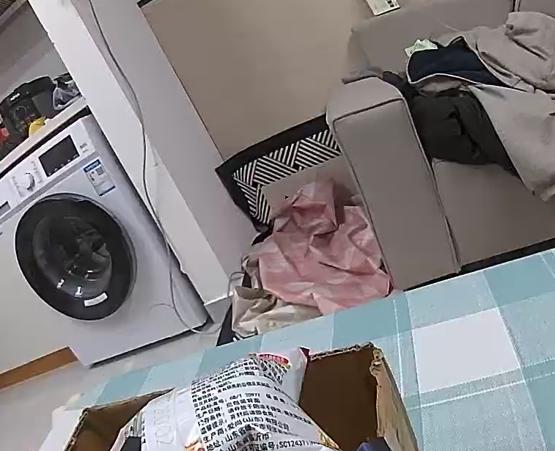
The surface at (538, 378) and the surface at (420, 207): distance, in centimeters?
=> About 95.7 centimeters.
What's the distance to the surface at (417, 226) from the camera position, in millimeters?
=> About 1227 millimeters.
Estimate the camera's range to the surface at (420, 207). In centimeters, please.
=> About 119.9 centimeters.
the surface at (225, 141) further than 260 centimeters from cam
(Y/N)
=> N.
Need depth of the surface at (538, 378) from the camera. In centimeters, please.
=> About 27.6 centimeters.
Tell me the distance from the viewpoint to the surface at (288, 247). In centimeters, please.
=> About 183.6 centimeters.
